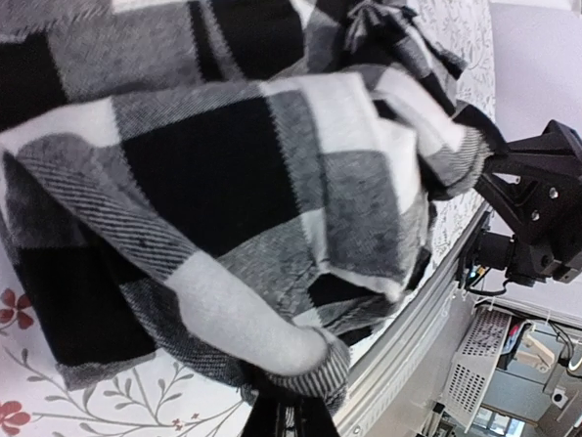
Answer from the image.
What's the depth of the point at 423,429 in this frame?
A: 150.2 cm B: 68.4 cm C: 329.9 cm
B: 68.4 cm

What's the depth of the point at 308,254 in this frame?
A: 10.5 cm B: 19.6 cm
A: 10.5 cm

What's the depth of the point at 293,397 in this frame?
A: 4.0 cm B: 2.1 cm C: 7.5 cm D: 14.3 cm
C: 7.5 cm

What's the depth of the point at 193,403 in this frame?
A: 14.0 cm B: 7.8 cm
A: 14.0 cm

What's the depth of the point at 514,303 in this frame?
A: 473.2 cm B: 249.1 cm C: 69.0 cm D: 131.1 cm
C: 69.0 cm

